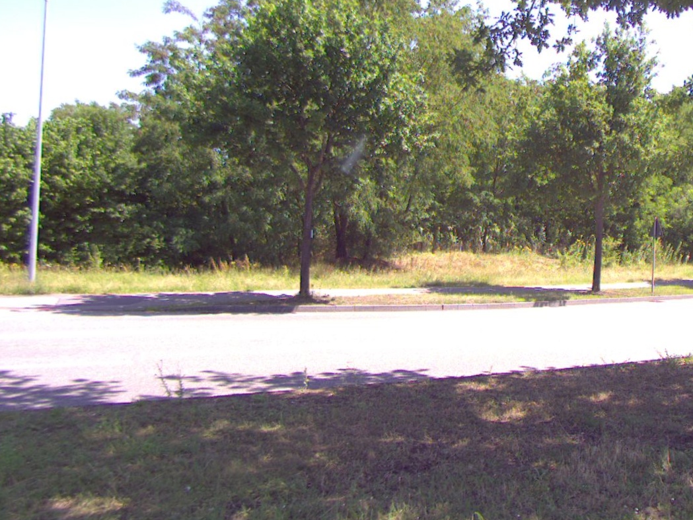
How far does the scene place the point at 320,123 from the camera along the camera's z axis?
17.4 metres

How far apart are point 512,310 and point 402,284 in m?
6.67

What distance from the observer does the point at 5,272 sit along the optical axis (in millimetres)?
22328

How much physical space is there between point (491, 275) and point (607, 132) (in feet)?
25.9

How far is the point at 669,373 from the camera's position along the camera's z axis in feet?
22.1

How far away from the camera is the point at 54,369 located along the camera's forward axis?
27.4 ft

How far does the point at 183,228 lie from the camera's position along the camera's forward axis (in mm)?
26859

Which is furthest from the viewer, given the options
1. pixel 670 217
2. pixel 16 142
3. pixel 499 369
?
pixel 670 217

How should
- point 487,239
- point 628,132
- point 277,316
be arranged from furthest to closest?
point 487,239, point 628,132, point 277,316

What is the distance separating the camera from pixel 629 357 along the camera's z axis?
25.4ft

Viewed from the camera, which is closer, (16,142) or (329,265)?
(329,265)

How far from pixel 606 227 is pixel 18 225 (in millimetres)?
30907

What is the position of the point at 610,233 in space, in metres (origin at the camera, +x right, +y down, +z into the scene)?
(15.37, -1.48, 36.12)

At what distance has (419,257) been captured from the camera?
30.7m

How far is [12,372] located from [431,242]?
30.3 m

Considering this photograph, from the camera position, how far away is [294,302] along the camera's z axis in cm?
1747

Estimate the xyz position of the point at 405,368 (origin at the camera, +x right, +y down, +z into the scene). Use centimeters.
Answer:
(76, 131, 817)

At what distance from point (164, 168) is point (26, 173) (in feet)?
15.0

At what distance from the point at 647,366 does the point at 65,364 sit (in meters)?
7.11

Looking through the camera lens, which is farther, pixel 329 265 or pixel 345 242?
pixel 345 242

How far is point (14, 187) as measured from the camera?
24.5m

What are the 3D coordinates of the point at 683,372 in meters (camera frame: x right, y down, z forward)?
(3.77, 1.23, 6.79)

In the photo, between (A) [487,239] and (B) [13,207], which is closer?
(B) [13,207]
